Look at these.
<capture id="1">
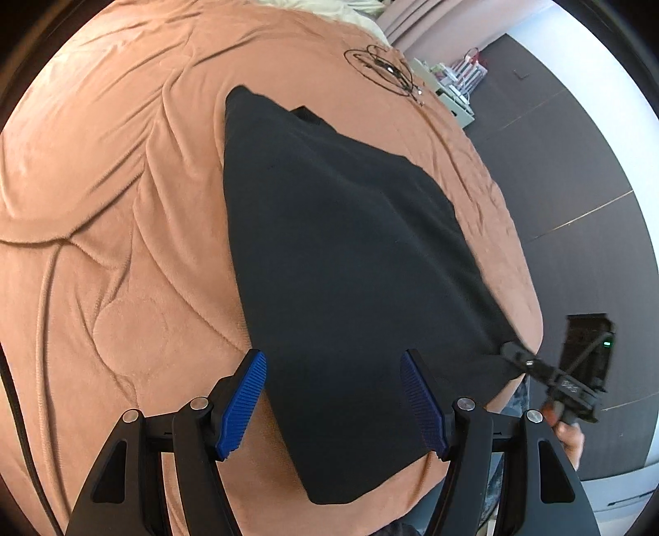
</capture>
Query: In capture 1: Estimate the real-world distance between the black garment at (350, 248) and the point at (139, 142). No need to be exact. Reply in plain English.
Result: The direct distance between the black garment at (350, 248) and the point at (139, 142) works out to 22 cm.
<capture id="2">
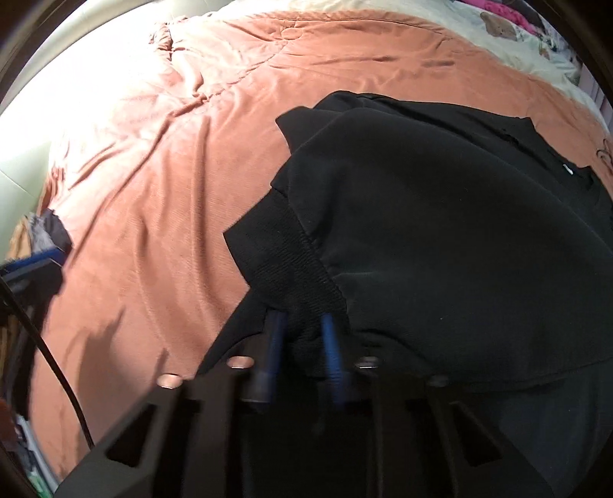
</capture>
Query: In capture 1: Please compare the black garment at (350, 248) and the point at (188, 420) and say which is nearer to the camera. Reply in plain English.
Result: For the black garment at (350, 248) versus the point at (188, 420), closer to the camera is the point at (188, 420).
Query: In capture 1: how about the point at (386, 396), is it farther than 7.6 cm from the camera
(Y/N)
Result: Y
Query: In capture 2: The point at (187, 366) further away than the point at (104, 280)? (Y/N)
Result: N
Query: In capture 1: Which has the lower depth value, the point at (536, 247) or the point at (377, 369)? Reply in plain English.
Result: Of the point at (536, 247) and the point at (377, 369), nearest the camera position is the point at (377, 369).
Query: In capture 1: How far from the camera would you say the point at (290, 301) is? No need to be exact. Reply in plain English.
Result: Judging by eye, the point at (290, 301) is 17 cm from the camera.
